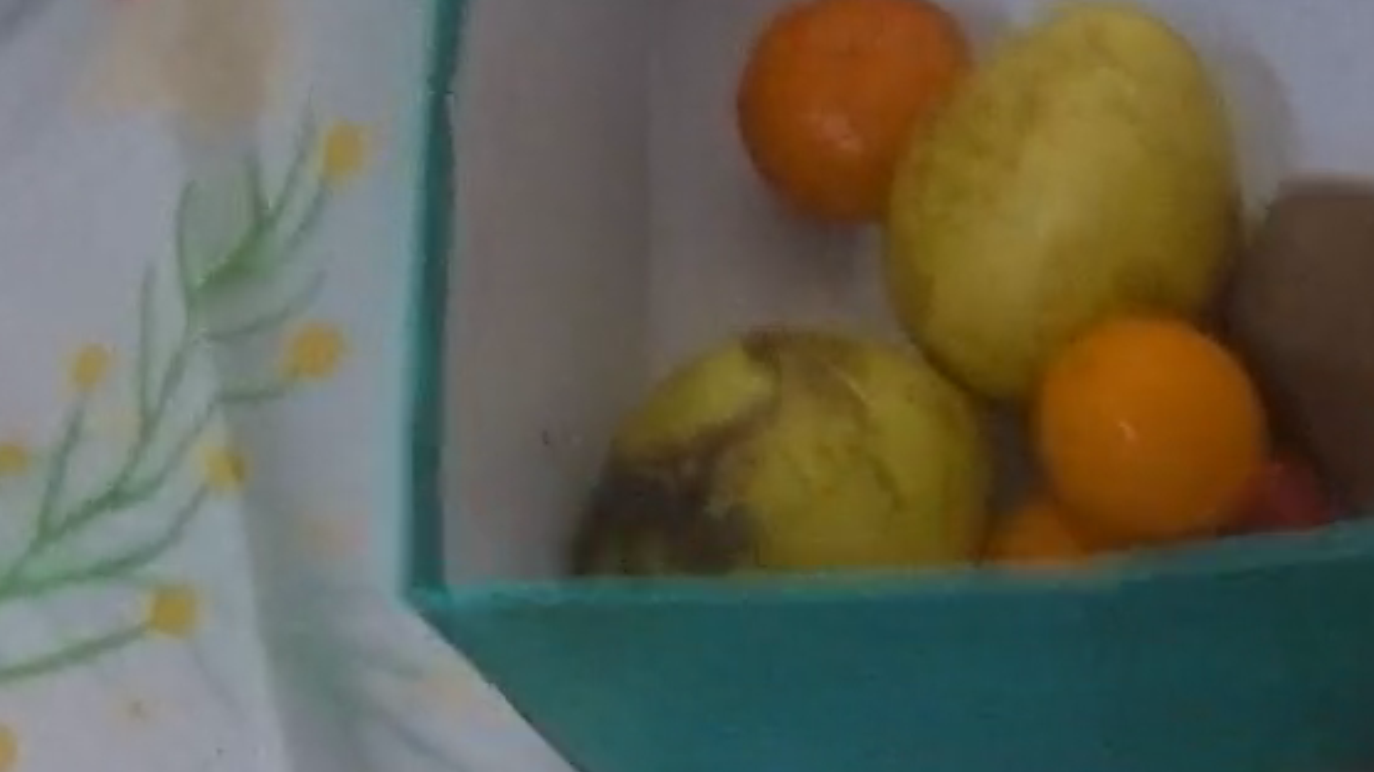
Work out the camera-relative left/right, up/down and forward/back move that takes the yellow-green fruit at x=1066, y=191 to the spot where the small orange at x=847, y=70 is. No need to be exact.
left: 30 mm; up: 28 mm; forward: 45 mm

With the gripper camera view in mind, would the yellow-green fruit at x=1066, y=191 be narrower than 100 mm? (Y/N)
Y

